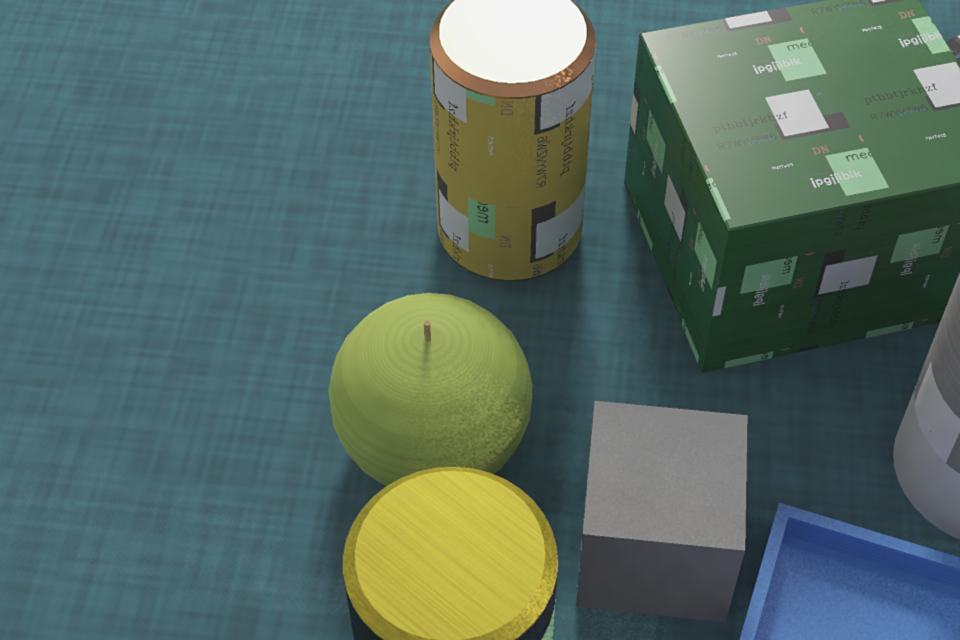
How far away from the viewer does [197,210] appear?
713 mm

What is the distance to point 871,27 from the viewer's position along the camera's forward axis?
64.5 cm

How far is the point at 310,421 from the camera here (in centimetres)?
64.2

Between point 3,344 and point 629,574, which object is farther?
point 3,344

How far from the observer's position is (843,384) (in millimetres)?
652

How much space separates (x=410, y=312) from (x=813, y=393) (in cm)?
18.2

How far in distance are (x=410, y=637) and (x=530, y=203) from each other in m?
0.240

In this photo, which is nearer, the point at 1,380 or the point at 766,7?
the point at 1,380

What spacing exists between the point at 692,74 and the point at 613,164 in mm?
105

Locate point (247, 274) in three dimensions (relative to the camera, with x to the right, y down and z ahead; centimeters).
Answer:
(-10.4, -2.0, 69.0)

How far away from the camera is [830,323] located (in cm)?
64.9

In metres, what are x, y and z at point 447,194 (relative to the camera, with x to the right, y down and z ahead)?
(-0.014, -0.054, 0.657)

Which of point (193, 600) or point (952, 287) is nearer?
point (193, 600)

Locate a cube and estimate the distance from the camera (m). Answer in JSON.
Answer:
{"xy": [663, 511], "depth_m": 0.550}

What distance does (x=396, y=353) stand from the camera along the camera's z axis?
0.574 m

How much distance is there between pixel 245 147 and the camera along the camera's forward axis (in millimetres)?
736

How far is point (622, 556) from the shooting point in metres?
0.554

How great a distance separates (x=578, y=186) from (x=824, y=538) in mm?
179
